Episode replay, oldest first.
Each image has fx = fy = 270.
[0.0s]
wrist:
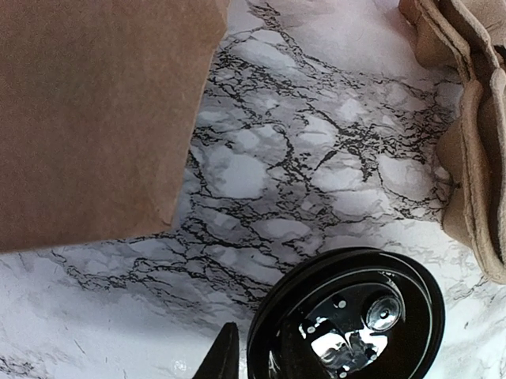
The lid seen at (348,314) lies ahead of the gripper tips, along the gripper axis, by 1.2 centimeters.
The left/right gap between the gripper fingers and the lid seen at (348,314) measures 3.9 centimeters to the right.
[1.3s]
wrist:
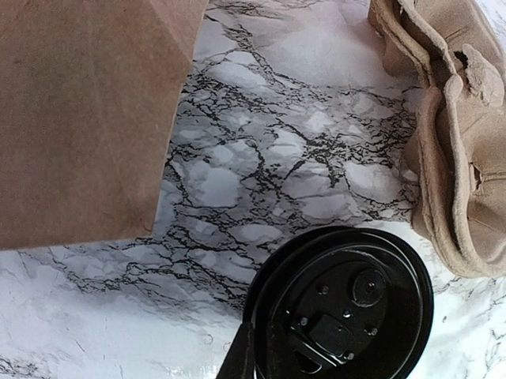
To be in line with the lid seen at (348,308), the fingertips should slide 4.1 centimeters to the right.
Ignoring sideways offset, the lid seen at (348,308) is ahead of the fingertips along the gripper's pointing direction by 1.8 centimeters.
